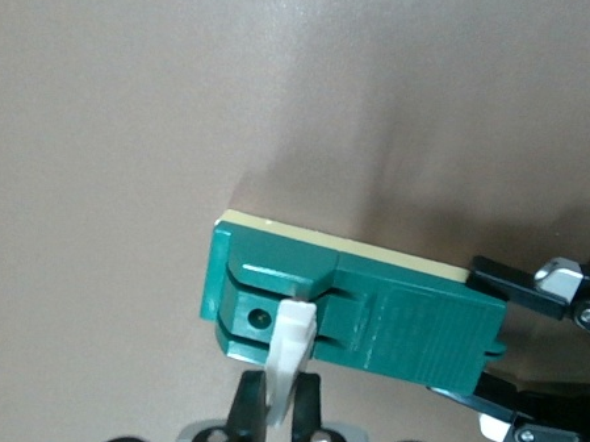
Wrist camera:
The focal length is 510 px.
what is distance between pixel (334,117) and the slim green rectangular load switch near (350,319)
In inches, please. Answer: ~3.1 in.
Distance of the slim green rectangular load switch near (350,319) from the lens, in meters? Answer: ~0.195 m.
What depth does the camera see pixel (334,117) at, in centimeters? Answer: ~20.3 cm.
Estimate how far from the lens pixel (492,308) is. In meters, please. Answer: ~0.190 m.
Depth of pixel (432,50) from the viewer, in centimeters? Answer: ~19.0 cm.
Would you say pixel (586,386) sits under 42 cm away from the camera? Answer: Yes.
